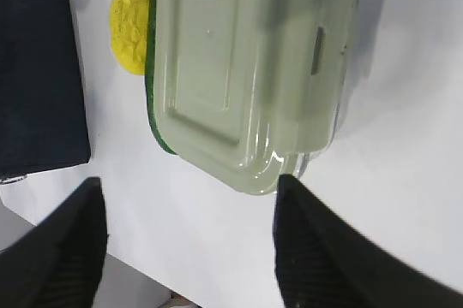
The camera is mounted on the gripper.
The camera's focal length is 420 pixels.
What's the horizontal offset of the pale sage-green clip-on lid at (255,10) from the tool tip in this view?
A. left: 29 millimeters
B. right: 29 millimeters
B
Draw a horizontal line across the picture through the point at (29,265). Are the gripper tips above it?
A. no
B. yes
B
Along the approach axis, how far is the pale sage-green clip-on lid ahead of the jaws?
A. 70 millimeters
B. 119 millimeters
A
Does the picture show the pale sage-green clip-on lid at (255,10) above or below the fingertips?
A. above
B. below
A
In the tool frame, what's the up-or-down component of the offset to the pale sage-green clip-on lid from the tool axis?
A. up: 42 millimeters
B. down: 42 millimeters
A
